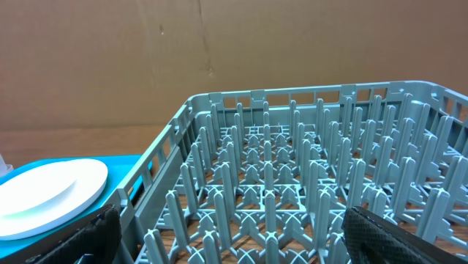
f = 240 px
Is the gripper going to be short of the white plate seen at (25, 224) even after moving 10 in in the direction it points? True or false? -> False
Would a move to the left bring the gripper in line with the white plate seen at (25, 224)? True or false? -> True
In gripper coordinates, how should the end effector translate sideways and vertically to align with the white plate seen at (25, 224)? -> Left: 10.8 in, then down: 6.7 in
